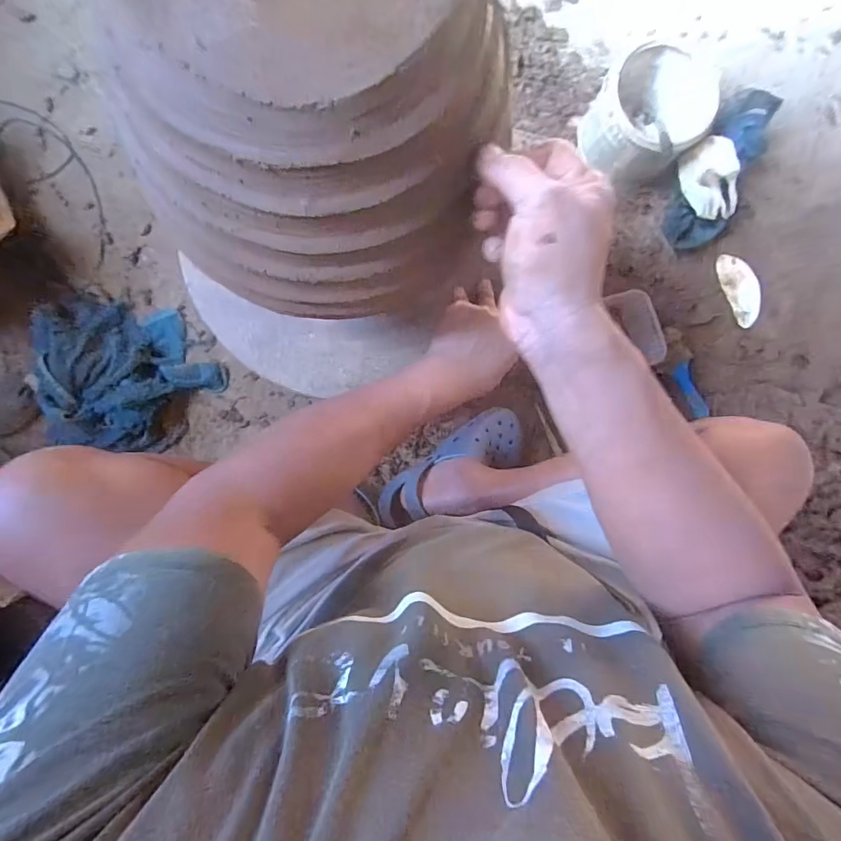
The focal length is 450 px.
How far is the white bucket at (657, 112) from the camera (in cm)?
78.0
